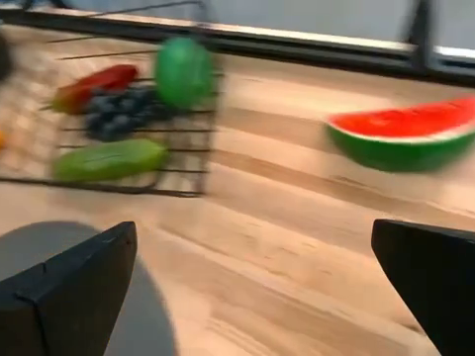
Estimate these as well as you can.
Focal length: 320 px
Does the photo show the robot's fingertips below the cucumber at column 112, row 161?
yes

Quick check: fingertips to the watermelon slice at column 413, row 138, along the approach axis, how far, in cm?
17 cm

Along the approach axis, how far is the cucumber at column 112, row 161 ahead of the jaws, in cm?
26 cm

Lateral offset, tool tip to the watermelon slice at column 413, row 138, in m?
0.15 m right

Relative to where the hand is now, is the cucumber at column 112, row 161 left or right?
left

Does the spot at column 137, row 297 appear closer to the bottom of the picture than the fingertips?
yes

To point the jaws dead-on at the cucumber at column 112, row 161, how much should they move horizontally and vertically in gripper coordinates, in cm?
15 cm left; 6 cm down

